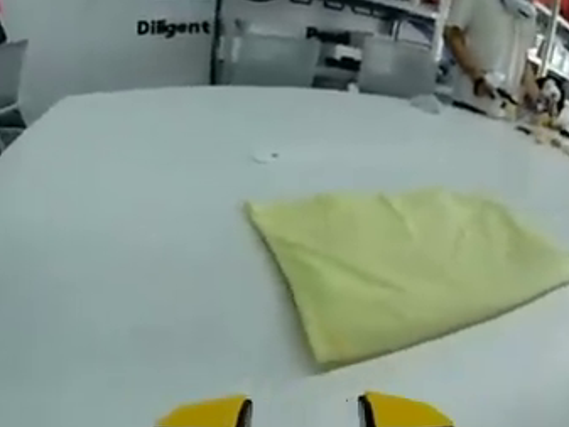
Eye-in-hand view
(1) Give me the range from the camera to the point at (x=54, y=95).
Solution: roughly 83.4 inches
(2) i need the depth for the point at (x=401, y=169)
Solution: roughly 21.6 inches
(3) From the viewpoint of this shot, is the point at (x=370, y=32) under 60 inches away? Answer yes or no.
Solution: no
